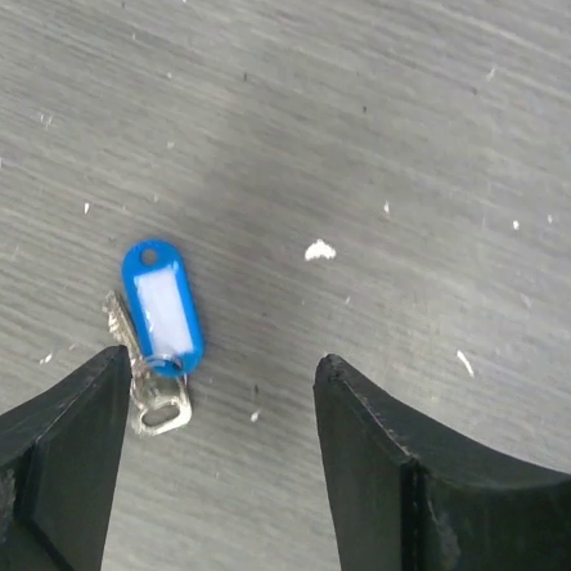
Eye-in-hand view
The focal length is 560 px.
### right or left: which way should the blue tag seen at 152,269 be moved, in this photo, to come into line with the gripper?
Right.

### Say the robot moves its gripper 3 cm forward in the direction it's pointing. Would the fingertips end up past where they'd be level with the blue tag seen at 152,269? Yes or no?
No.

